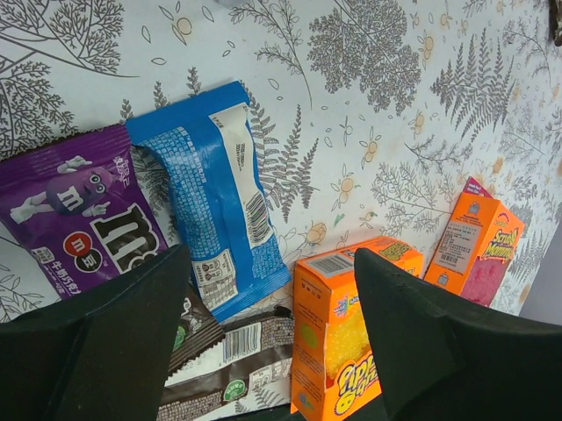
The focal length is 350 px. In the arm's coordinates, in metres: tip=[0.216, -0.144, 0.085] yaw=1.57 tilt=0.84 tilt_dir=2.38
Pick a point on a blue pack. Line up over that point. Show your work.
Blue pack: at (198, 136)
Where the gripper would land: (218, 226)
Offset right in the picture ≈ -0.010 m
Offset up in the picture ≈ 0.047 m
Picture right, in the arm's axes = (cos(yaw), sin(yaw)) = (cos(1.57), sin(1.57)) = (0.001, 1.000)
Picture up, in the arm's axes = (-sin(yaw), cos(yaw)) = (-1.000, 0.001)
Move = offset right × picture right + offset up × picture up = -0.010 × (0.001, 1.000) + 0.047 × (-1.000, 0.001) = (-0.047, -0.010) m
New position = tip + move = (0.216, -0.144) + (-0.047, -0.010) = (0.169, -0.154) m
Length of the move = √((-0.047)² + (-0.010)²) = 0.048 m
Lined up before moving (within 0.02 m)? 0.048 ≥ 0.02, so no
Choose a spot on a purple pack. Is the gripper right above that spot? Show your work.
Purple pack: at (75, 208)
Where the gripper would land: (218, 226)
Offset right in the picture ≈ -0.065 m
Offset up in the picture ≈ 0.019 m
Picture right, in the arm's axes = (cos(yaw), sin(yaw)) = (cos(1.57), sin(1.57)) = (0.001, 1.000)
Picture up, in the arm's axes = (-sin(yaw), cos(yaw)) = (-1.000, 0.001)
Move = offset right × picture right + offset up × picture up = -0.065 × (0.001, 1.000) + 0.019 × (-1.000, 0.001) = (-0.019, -0.065) m
New position = tip + move = (0.216, -0.144) + (-0.019, -0.065) = (0.197, -0.209) m
Length of the move = √((-0.019)² + (-0.065)²) = 0.068 m
Lined up (within 0.02 m)? 0.068 ≥ 0.02, so no
